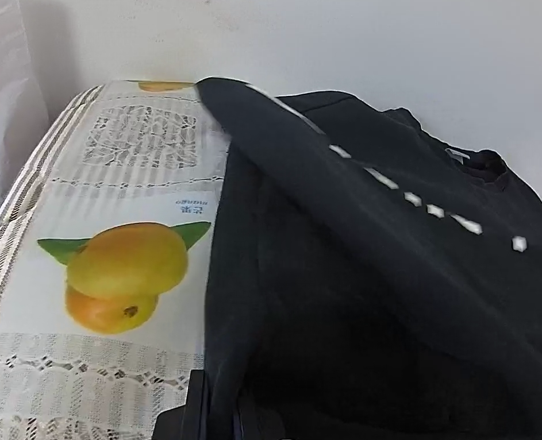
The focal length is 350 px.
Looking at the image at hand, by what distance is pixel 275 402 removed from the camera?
0.112 meters

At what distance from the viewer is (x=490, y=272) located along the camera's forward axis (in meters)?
0.224

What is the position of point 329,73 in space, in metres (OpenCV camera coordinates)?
(0.066, -0.161, 0.360)

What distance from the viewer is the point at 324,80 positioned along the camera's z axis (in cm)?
36.5

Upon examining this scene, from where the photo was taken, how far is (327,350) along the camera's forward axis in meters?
0.127

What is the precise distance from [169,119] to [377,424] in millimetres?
251

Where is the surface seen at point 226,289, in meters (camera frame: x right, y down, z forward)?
(-0.016, 0.025, 0.125)

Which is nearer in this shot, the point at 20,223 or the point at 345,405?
the point at 345,405

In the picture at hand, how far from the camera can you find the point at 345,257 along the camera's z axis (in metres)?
0.172

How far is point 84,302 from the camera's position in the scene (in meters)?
0.130

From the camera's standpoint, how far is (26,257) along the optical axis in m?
0.141

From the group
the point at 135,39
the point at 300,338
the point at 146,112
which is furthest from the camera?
the point at 135,39

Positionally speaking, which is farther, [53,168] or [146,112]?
[146,112]

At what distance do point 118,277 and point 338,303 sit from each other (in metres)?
0.096

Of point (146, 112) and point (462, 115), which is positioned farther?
point (462, 115)

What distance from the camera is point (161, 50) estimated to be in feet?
1.042

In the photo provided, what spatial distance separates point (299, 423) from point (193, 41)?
13.25 inches

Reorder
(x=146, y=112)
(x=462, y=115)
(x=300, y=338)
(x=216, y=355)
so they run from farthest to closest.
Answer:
1. (x=462, y=115)
2. (x=146, y=112)
3. (x=300, y=338)
4. (x=216, y=355)

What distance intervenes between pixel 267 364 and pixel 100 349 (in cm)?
6.5

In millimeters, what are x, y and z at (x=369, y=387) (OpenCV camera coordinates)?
(41, 64, 125)

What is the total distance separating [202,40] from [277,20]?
0.250ft

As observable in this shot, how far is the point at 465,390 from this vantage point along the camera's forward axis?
0.140 meters

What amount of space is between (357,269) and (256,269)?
0.058m
